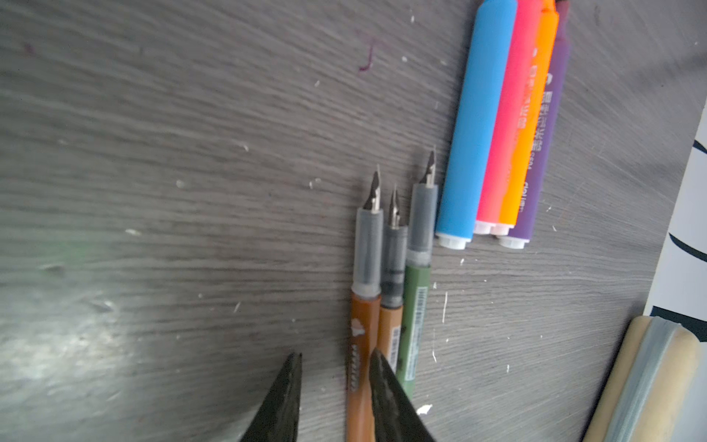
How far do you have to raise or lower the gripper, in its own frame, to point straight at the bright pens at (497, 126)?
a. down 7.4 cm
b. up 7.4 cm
b
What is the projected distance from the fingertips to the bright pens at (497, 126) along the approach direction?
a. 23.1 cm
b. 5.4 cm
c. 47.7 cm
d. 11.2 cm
b
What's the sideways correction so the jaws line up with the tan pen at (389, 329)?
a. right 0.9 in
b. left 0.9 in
a
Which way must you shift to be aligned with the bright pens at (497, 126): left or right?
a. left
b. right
b
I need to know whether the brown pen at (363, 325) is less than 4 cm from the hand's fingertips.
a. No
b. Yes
b
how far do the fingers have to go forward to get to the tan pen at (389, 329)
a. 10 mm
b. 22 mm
a
